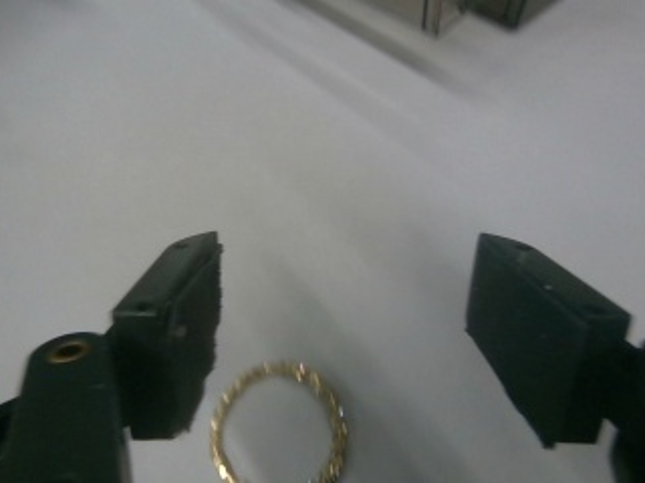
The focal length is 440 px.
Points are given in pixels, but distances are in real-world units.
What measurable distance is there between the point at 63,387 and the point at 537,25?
263mm

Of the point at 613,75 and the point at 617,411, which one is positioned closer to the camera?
the point at 617,411

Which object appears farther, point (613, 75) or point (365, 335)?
point (613, 75)

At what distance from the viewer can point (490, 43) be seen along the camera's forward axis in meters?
0.227

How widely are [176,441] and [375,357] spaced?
0.071 metres

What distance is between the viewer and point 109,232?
0.183 m

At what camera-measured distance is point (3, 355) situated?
0.517 ft

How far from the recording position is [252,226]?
18.0 cm

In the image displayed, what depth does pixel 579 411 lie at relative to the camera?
0.231 ft

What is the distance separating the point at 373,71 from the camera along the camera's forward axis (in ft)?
0.730

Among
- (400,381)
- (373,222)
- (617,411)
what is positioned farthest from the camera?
(373,222)

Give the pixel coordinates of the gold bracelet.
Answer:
(279, 423)

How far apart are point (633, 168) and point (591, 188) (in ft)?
0.070

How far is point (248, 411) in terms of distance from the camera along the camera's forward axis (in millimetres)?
144

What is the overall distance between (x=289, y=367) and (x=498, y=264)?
8.7cm

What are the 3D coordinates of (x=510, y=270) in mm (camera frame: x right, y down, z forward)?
(35, 5, 83)

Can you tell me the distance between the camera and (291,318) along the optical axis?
0.522 ft

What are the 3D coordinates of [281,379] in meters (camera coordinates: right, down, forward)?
(-0.014, 0.047, 0.148)
